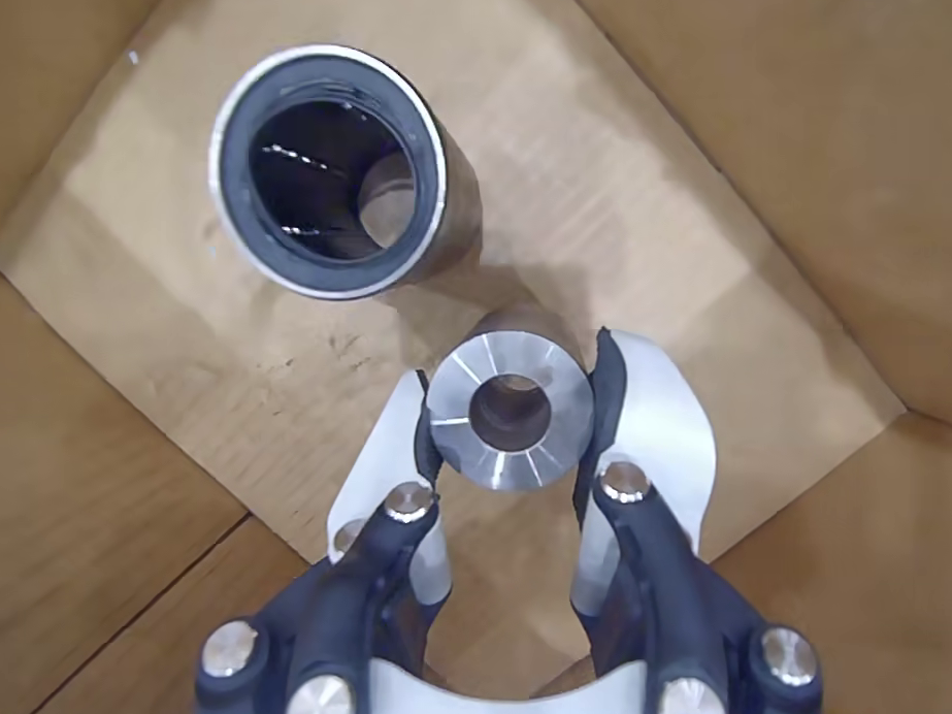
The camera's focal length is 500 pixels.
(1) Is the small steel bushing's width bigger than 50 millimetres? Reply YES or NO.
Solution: NO
